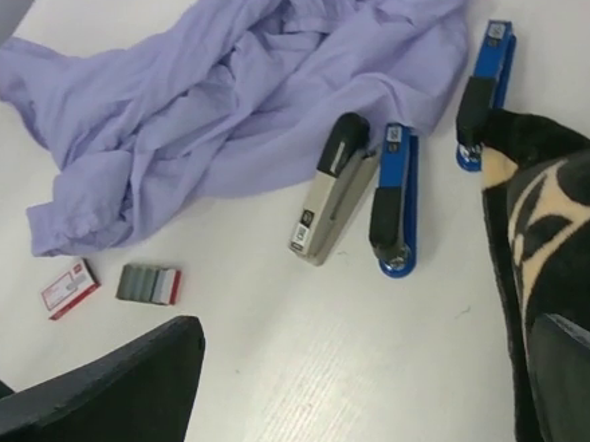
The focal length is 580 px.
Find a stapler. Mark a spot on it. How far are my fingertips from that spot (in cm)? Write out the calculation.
Where the fingertips would meet: at (365, 325), depth ≈ 15.0 cm
Stapler: at (486, 90), depth ≈ 52.9 cm
Ahead = object depth - fingertip depth = 52.9 - 15.0 = 37.9 cm
Right of the fingertips ≈ 10.6 cm
Down from the fingertips ≈ -17.2 cm
Total distance = √(ahead² + right² + down²) = √(37.9² + 10.6² + (-17.2)²) = 42.9 cm
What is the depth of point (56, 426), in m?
0.08
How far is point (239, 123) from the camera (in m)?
0.62
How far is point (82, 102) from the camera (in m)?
0.62
